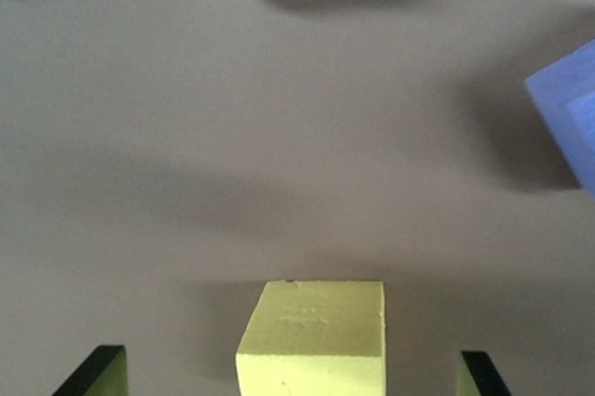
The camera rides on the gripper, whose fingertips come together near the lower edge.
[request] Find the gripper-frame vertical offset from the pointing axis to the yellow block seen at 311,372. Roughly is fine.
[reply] down 1 in
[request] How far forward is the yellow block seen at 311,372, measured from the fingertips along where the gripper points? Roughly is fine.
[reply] 2 in
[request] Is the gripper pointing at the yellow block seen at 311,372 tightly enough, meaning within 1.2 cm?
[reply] no
